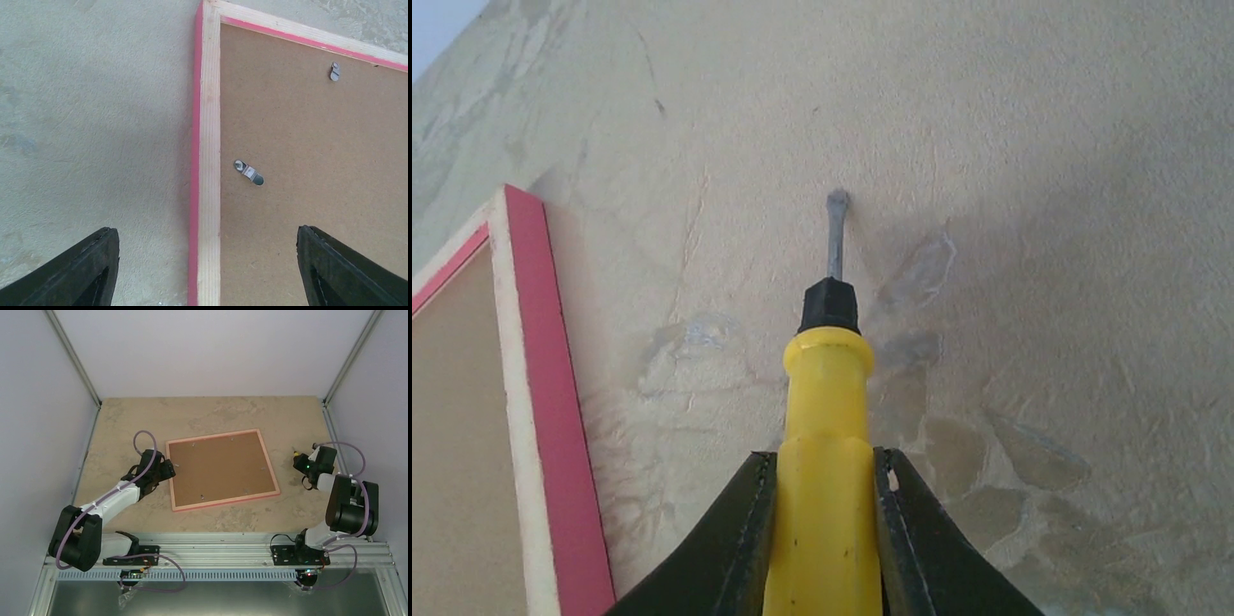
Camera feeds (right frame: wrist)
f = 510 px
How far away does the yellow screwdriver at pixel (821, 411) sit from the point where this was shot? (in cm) 9.1cm.
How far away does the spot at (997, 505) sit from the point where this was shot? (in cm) 11.2cm.
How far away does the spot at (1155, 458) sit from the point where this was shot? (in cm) 10.0cm.
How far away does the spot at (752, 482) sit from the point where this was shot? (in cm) 7.7cm.
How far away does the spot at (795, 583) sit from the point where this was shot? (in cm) 7.3cm.
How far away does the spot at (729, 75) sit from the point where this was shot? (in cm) 20.1cm.
